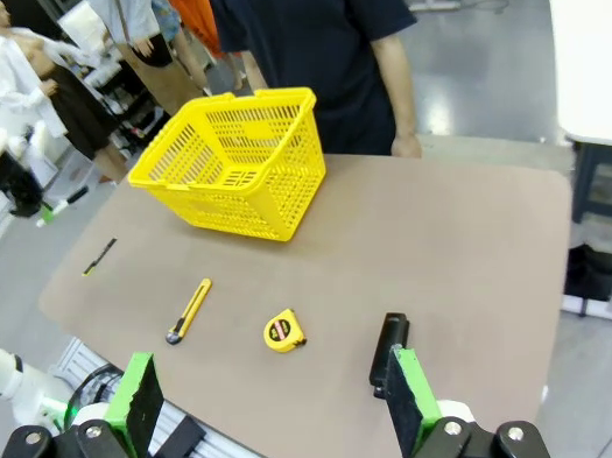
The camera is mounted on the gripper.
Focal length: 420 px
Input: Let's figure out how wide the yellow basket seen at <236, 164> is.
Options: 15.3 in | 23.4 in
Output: 15.3 in
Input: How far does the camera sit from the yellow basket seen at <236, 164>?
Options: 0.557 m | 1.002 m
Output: 1.002 m
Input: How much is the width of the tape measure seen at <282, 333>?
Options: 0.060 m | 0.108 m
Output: 0.060 m
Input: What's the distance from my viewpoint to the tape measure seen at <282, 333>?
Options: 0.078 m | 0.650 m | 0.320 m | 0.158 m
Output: 0.650 m
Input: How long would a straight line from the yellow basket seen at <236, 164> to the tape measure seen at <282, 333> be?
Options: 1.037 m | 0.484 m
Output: 0.484 m
